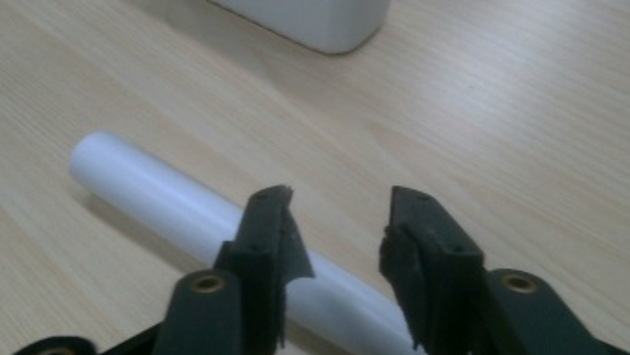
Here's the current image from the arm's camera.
Question: How far is the surface at (629, 332) to the surface at (430, 46)? Report lengths in centimeters. Answer in JSON.
Answer: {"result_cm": 18.1}

Question: Where along the depth axis is the surface at (629, 332), counting from the camera? Report lengths in centimeters. Answer in JSON.
Answer: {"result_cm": 16.0}

Question: i need the depth for the surface at (474, 32)
Report lengths in centimeters. Answer in JSON.
Answer: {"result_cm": 27.2}

Question: How far away does the surface at (124, 212) sit from the point where this was shot? Report lengths in centimeters. Answer in JSON.
Answer: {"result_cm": 16.8}

Question: Give me the range from the camera to the surface at (233, 142). Report lengths in centimeters. Answer in JSON.
Answer: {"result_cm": 19.6}

